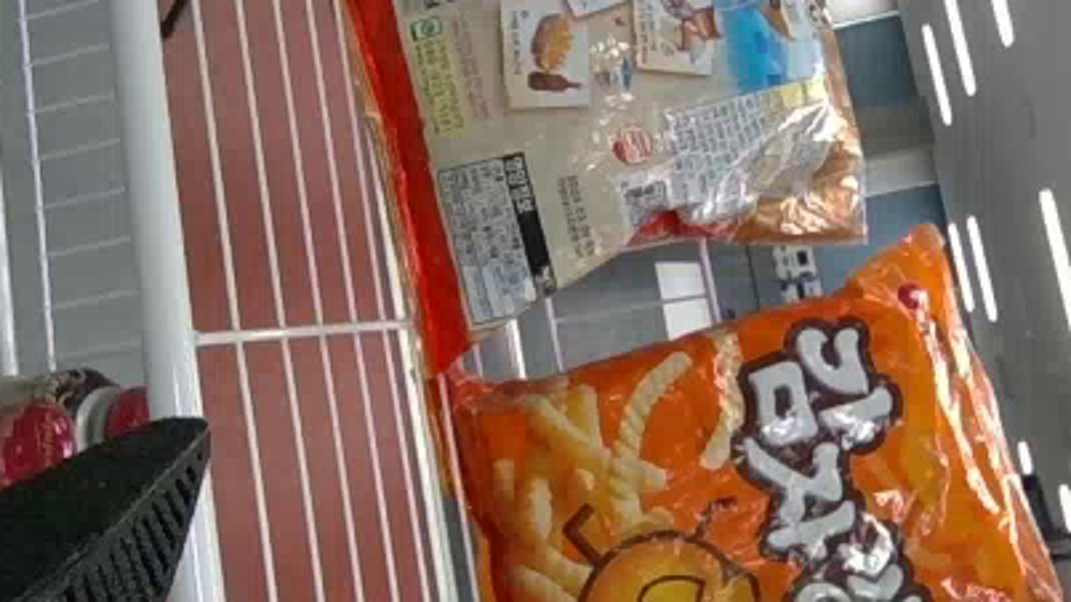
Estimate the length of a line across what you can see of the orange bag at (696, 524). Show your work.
Actual size: about 21.3 cm
Edge pixels: (491, 589), (1002, 429)
Size in the image = sqrt((1002 - 491)^2 + (589 - 429)^2) = 535 px
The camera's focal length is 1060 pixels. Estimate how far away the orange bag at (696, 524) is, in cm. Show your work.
Depth = focal length * actual size / size in the image = 1060 * 21.3 / 535 = 42.2 cm
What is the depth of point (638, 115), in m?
0.387
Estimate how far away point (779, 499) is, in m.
0.396
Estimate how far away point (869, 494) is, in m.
0.402
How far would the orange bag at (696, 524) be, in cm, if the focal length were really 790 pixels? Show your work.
Depth = focal length * actual size / size in the image = 790 * 21.3 / 535 = 31.5 cm
